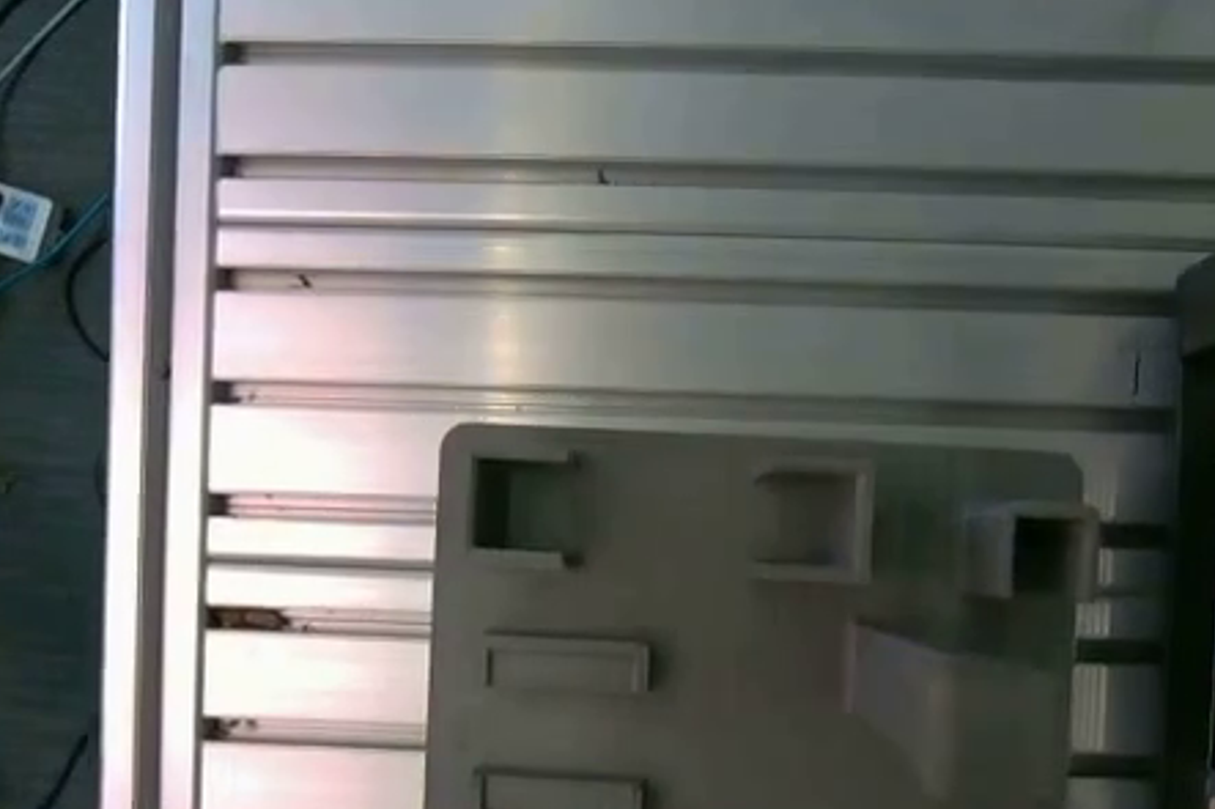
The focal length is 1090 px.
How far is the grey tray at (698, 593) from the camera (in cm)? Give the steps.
Physical span ≈ 21.8 cm
Edges: (429, 715), (1067, 744)
Apparent span = √((1067 - 429)² + (744 - 715)²) = 639 px
Depth = focal length · physical span / apparent span = 1090 · 21.8 / 639 = 37.2 cm
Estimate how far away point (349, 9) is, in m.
0.378
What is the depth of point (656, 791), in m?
0.371
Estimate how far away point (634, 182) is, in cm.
37.7
